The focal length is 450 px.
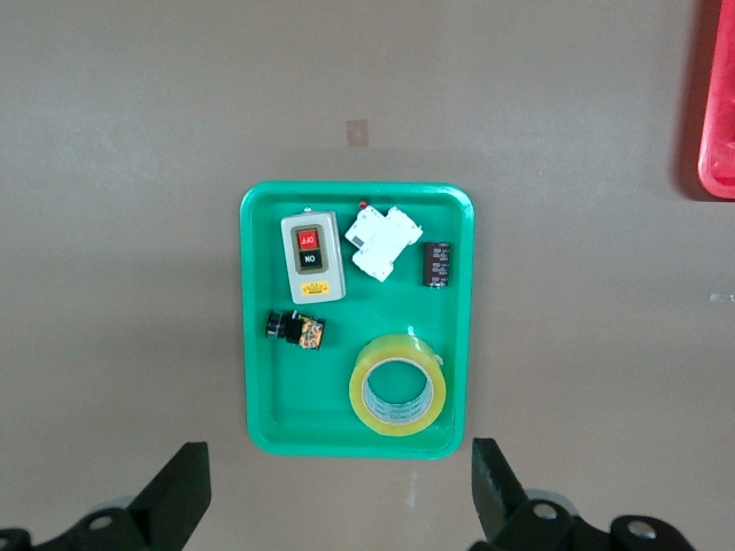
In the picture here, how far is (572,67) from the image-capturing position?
488 mm

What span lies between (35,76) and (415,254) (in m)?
0.485

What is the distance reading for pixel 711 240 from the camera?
1.690 feet

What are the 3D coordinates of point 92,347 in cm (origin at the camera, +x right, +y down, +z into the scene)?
(-35.7, 8.6, 56.6)

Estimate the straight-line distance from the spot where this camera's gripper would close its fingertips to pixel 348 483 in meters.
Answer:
0.472

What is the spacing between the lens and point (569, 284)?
53.0 centimetres

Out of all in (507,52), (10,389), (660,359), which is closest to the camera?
(507,52)

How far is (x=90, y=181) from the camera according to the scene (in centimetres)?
52.8

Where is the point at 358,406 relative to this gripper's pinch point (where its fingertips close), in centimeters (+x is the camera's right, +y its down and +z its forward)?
(-0.4, 8.4, 34.9)

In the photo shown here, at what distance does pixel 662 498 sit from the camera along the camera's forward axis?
57.6 cm

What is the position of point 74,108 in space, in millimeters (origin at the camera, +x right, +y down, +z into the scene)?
(-346, -201, 514)

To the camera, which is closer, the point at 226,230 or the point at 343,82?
the point at 343,82

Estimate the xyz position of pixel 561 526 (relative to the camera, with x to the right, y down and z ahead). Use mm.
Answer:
(42, 55, 99)

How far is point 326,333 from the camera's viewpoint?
55.0 cm

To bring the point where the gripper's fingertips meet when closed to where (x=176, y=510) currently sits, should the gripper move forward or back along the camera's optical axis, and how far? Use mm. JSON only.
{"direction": "back", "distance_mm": 40}

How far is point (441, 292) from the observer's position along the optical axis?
0.536 metres

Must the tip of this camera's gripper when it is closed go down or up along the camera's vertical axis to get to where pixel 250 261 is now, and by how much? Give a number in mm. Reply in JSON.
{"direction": "up", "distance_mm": 84}

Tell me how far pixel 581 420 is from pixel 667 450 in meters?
0.119

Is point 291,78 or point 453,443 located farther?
point 453,443

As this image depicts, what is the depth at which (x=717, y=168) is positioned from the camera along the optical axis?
1.618ft

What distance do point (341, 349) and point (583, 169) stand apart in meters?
0.355

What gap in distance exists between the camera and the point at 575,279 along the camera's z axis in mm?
529

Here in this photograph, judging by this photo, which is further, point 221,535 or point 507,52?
point 221,535

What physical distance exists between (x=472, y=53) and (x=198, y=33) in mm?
307

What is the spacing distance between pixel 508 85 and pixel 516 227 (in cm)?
15.9

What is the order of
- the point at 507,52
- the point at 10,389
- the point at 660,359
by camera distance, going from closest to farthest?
the point at 507,52, the point at 660,359, the point at 10,389

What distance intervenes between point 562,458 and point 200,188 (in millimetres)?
564
